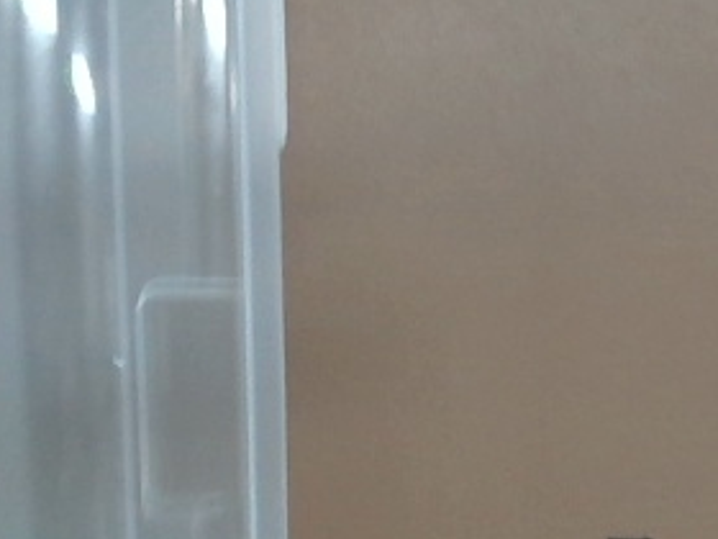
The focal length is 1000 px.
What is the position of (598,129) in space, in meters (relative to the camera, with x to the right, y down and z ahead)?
(0.129, -0.075, 0.525)

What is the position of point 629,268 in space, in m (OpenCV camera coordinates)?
(0.148, -0.001, 0.540)

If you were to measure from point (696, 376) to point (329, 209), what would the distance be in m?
0.224

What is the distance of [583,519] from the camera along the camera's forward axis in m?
0.565

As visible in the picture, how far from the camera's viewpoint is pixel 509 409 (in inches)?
21.72

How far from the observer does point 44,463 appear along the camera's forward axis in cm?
45.8

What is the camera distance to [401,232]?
531mm

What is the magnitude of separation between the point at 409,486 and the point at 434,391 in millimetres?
56

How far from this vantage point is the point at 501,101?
20.50 inches

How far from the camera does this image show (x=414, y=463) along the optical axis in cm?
55.5

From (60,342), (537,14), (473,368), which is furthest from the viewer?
(473,368)

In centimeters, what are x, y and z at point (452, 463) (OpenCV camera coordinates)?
(5.2, 10.6, 55.6)

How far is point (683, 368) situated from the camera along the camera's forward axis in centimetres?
55.2

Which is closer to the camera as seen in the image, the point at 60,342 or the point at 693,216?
the point at 60,342

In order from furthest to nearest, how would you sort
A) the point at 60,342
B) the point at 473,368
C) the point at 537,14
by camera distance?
the point at 473,368 > the point at 537,14 > the point at 60,342

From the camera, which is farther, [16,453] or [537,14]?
[537,14]

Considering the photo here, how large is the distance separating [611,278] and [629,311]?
0.022 meters

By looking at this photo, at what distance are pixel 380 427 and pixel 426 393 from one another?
1.23 inches

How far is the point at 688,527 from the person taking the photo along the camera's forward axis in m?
0.569

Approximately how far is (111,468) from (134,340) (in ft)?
0.202

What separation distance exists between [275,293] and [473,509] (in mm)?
251

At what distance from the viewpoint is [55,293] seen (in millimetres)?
442
